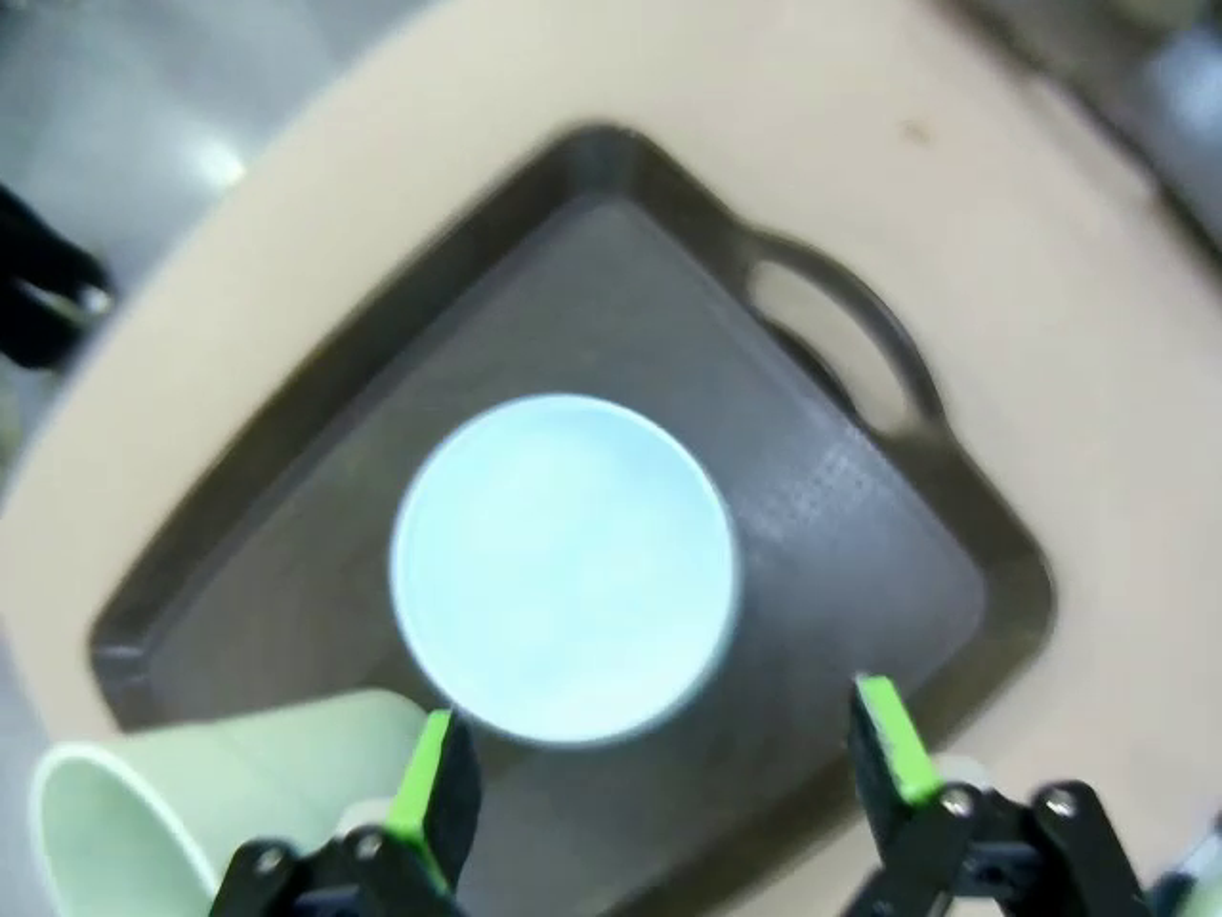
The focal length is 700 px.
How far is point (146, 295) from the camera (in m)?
0.33
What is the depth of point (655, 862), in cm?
25.4
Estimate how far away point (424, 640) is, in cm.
22.2
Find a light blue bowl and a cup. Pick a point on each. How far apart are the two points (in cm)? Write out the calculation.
Light blue bowl: at (566, 554), depth: about 21.8 cm
Cup: at (142, 816), depth: about 17.0 cm
Offset across the image: about 16.3 cm
Depth offset = 21.8 - 17.0 = 4.8 cm
Straight-line distance = sqrt(offset across the image^2 + depth offset^2) = sqrt(16.3^2 + 4.8^2) = 17.0 cm
